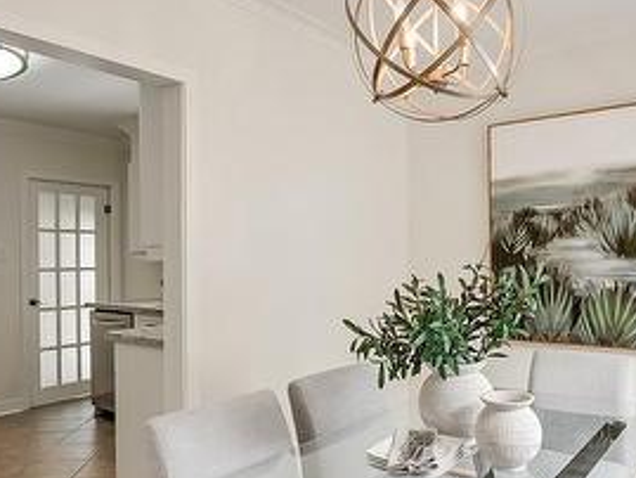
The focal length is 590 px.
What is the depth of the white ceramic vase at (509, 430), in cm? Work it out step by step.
Opposite edges: (508, 389), (508, 471)
Actual size ≈ 23.3 cm
Size in the image = 471 - 389 = 82 px
Depth = focal length · actual size / size in the image = 590 · 23.3 / 82 = 167.6 cm
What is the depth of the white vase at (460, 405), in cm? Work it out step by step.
Opposite edges: (420, 389), (492, 389)
Actual size ≈ 22.7 cm
Size in the image = 492 - 420 = 72 px
Depth = focal length · actual size / size in the image = 590 · 22.7 / 72 = 186.0 cm
